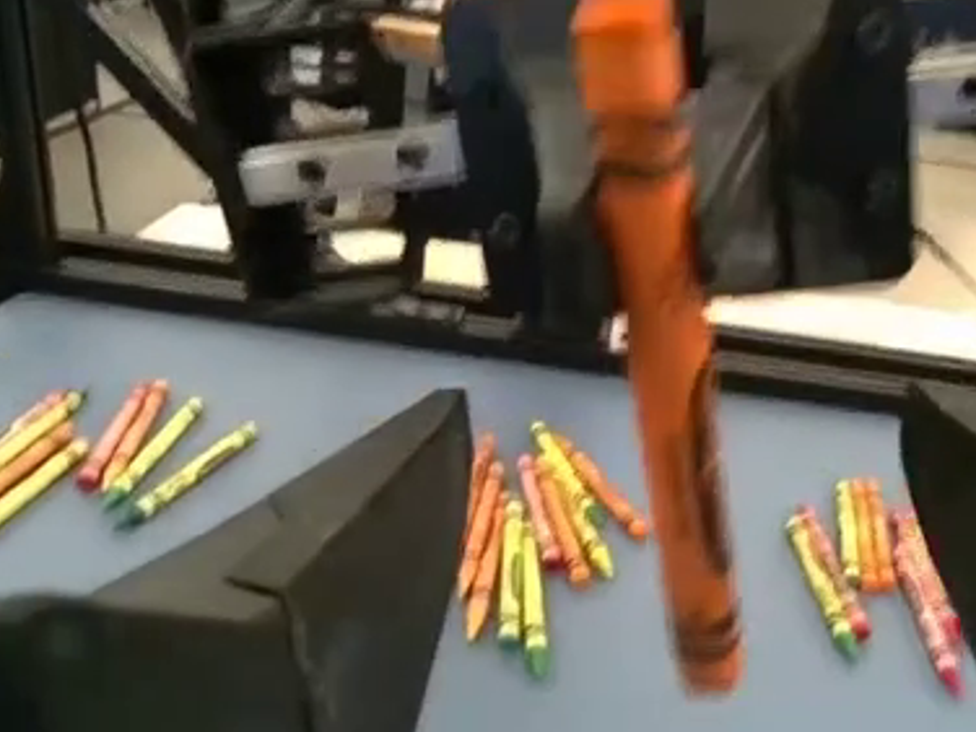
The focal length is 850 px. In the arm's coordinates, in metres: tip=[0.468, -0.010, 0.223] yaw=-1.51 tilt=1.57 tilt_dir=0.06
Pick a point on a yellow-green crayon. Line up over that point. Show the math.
Yellow-green crayon: at (240, 439)
Going straight down, the gripper lands: below the image
Error right in the image ≈ -0.170 m
Error up in the image ≈ 0.291 m
Image right, in the arm's axes = (cos(yaw), sin(yaw)) = (cos(-1.51), sin(-1.51)) = (0.061, -0.998)
Image up, in the arm's axes = (-sin(yaw), cos(yaw)) = (0.998, 0.061)
Move = error right × image right + error up × image up = -0.170 × (0.061, -0.998) + 0.291 × (0.998, 0.061) = (0.280, 0.187) m
Target = tip + move = (0.468, -0.010) + (0.280, 0.187) = (0.748, 0.177) m
Distance to move = √(0.280² + 0.187²) = 0.337 m
Lined up before the move (within 0.02 m)? 0.337 ≥ 0.02, so no
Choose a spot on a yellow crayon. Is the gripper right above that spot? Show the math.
Yellow crayon: at (63, 463)
Going straight down, the gripper lands: below the image
Error right in the image ≈ -0.241 m
Error up in the image ≈ 0.255 m
Image right, in the arm's axes = (cos(yaw), sin(yaw)) = (cos(-1.51), sin(-1.51)) = (0.061, -0.998)
Image up, in the arm's axes = (-sin(yaw), cos(yaw)) = (0.998, 0.061)
Move = error right × image right + error up × image up = -0.241 × (0.061, -0.998) + 0.255 × (0.998, 0.061) = (0.240, 0.256) m
Target = tip + move = (0.468, -0.010) + (0.240, 0.256) = (0.708, 0.246) m
Distance to move = √(0.240² + 0.256²) = 0.351 m
Lined up (within 0.02 m)? 0.351 ≥ 0.02, so no
